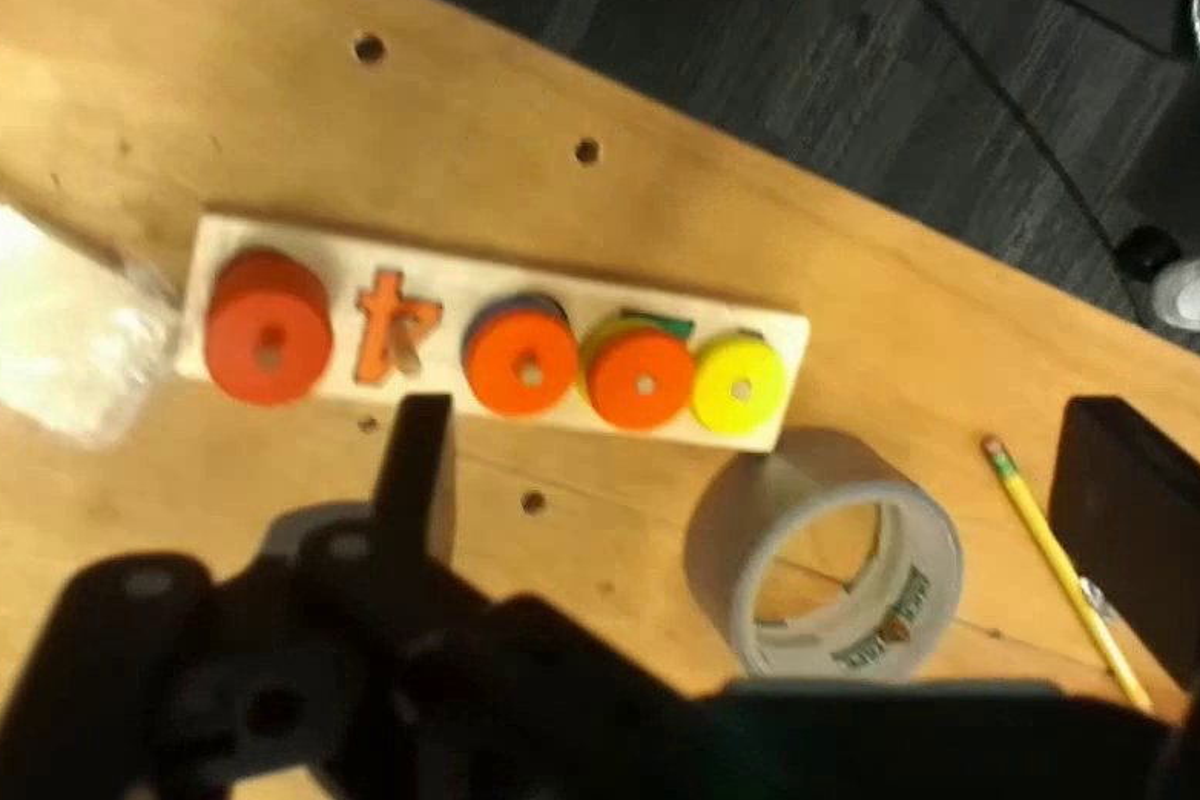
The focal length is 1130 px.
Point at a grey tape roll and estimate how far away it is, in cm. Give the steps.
Position in the image: (866, 638)
Edges: (686, 548), (961, 560)
Span in the image = sqrt((961 - 686)**2 + (560 - 548)**2) = 275 px
Real span ~ 9.9 cm
Depth = focal length * real span / span in the image = 1130 * 9.9 / 275 = 40.7 cm
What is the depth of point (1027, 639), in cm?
48.5
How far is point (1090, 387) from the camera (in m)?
0.459
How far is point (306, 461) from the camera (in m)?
0.388
